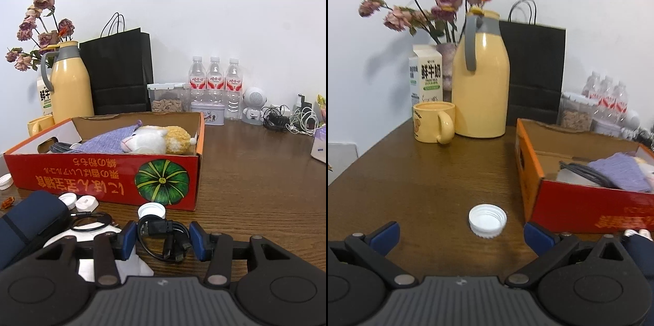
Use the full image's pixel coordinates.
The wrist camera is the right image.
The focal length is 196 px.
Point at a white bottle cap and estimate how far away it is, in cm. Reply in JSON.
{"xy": [488, 220], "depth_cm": 20.7}
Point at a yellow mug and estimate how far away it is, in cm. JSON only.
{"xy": [433, 122], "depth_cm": 39.5}
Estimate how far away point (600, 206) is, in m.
0.172
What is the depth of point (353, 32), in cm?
55.5
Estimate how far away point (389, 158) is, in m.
0.361
